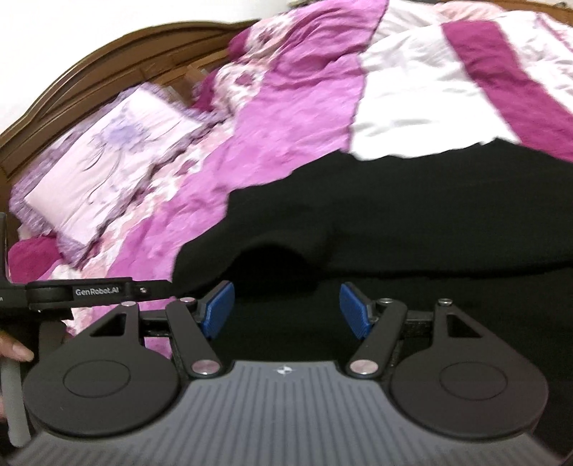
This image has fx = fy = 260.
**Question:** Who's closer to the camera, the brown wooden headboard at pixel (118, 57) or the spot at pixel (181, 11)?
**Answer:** the brown wooden headboard at pixel (118, 57)

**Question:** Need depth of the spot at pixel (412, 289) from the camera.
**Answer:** 7.4 in

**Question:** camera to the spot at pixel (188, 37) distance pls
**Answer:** 45.9 in

